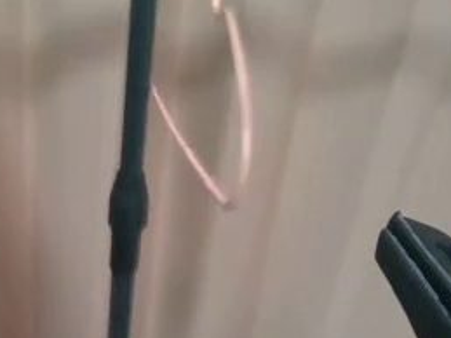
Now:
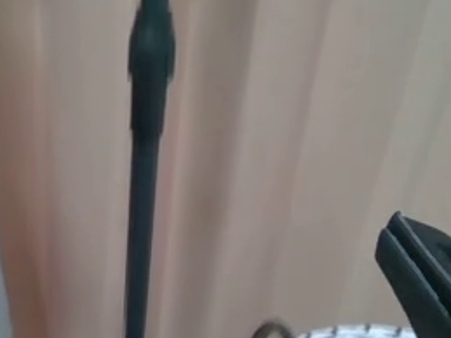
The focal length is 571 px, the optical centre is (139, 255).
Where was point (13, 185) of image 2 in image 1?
[2, 275]
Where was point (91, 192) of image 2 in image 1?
[75, 280]
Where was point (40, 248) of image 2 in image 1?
[27, 329]
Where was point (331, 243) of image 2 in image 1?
[296, 325]
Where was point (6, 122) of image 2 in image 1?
out of view
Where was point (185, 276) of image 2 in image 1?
out of view
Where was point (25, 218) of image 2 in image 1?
[13, 303]
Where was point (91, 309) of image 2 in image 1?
out of view
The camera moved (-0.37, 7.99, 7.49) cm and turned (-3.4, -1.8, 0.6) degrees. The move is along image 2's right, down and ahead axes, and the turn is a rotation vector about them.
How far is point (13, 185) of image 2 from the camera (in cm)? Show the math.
Match in image 1: (2, 275)
Lens distortion: small
Corrected for the turn = (2, 275) rotated by (3.4, 1.8, -0.6) degrees = (21, 242)
Parallax in y = 242 - 185 = 57 px
Pixels from centre = 242 - 255 = -13 px
Depth = (focal length × move down - pixels from centre × move ahead) / parallax = (571 × 7.99 - (-13) × 7.49) / 57 = (4562.29 - (-97.37)) / 57 = 4659.66 / 57 = 81.7 cm
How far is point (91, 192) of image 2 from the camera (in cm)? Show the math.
Match in image 1: (75, 280)
Lens distortion: small
Corrected for the turn = (75, 280) rotated by (3.4, 1.8, -0.6) degrees = (93, 247)
Parallax in y = 247 - 192 = 55 px
Pixels from centre = 247 - 255 = -8 px
Depth = (focal length × move down - pixels from centre × move ahead) / parallax = (571 × 7.99 - (-8) × 7.49) / 55 = (4562.29 - (-59.92)) / 55 = 4622.21 / 55 = 84.0 cm
